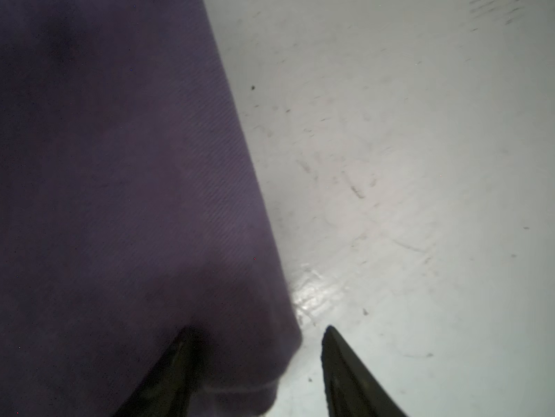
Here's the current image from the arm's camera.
[INFO] excess range of point (153, 266) relative to point (176, 379): 26 millimeters.
[INFO] point (323, 288) depth value: 121 millimeters.
[INFO] which nearer point (8, 387) or point (478, 278): Point (8, 387).
[INFO] measured depth of point (531, 112): 162 millimeters.
[INFO] point (378, 277) depth: 130 millimeters.
[INFO] point (323, 288)–point (378, 277) distance: 32 millimeters.
